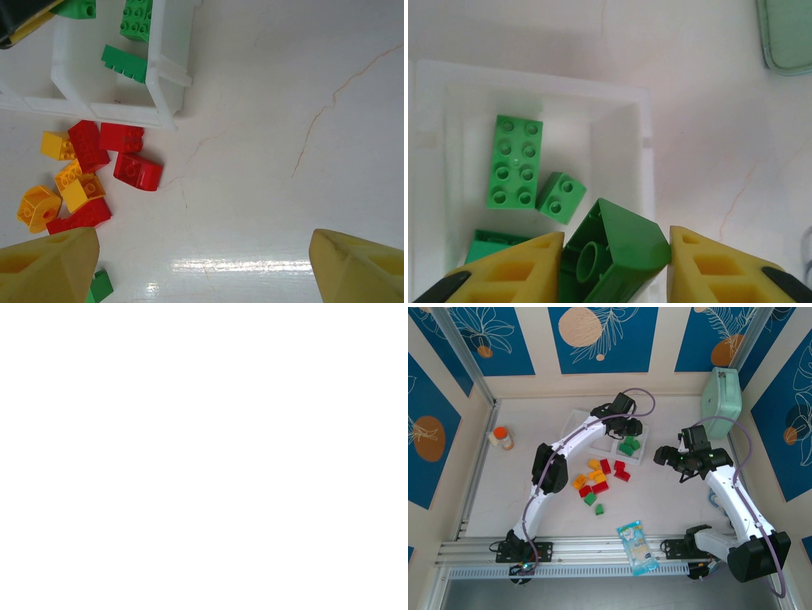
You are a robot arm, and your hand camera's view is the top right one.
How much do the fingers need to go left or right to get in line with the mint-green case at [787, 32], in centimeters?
Right 21.9 centimeters

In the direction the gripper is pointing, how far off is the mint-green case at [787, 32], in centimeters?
27.6 centimeters

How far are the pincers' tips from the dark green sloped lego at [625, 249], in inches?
0.9 inches

